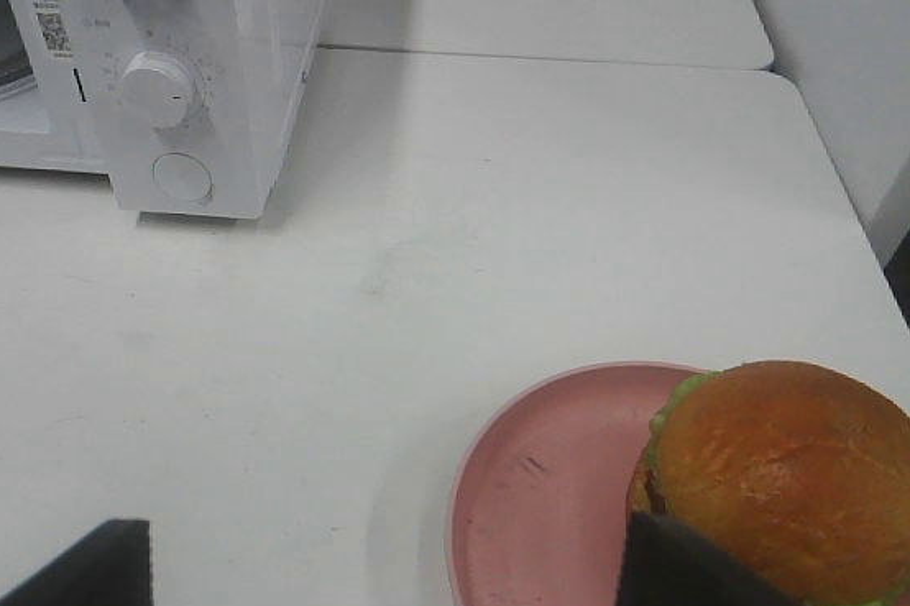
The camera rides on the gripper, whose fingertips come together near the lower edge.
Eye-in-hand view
L/R of the round pink plate @ [551, 559] w.r.t. gripper: right
lateral move to align with the burger @ [781, 475]: right 14 cm
axial distance tip to the burger @ [781, 475]: 15 cm
